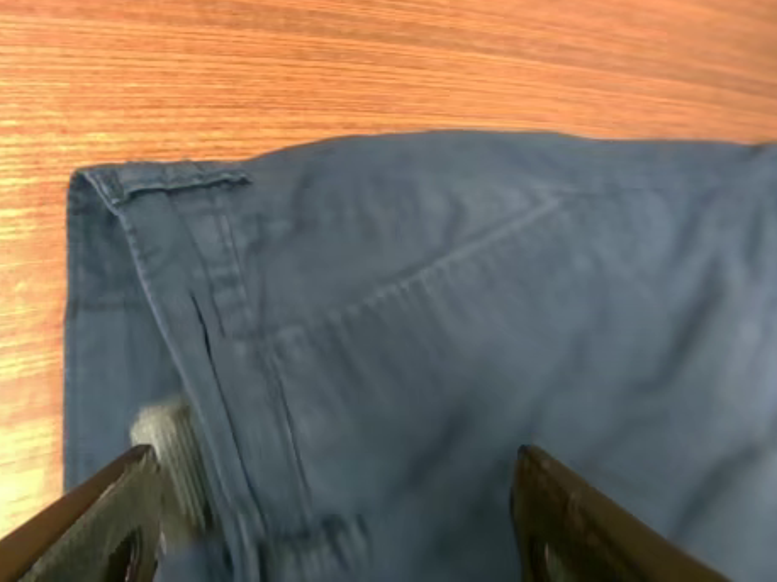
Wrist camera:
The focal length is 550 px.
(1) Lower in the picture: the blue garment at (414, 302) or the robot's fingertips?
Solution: The robot's fingertips.
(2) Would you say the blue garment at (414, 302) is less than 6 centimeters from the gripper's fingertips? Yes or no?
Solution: No.
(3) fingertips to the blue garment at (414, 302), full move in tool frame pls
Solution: Right: 2.8 centimeters, then down: 2.7 centimeters, then forward: 11.0 centimeters.
